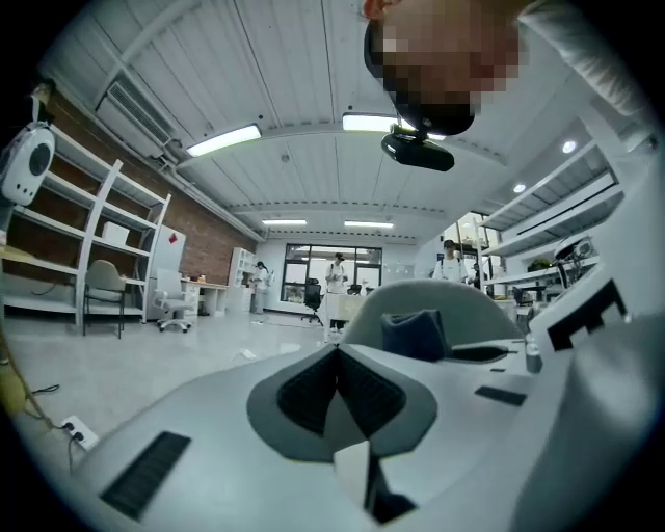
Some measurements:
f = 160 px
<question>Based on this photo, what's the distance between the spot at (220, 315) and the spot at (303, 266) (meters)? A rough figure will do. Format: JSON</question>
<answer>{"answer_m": 2.9}</answer>
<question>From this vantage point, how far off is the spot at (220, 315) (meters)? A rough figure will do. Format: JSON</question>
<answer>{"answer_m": 3.3}</answer>
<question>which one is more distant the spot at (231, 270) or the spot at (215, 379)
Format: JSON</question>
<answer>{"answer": "spot at (231, 270)"}</answer>
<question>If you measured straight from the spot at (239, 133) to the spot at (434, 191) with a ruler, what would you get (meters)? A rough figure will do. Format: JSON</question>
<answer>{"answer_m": 3.5}</answer>
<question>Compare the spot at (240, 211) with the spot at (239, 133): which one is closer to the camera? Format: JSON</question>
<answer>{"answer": "spot at (239, 133)"}</answer>
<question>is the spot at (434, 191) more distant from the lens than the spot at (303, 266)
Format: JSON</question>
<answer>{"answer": false}</answer>
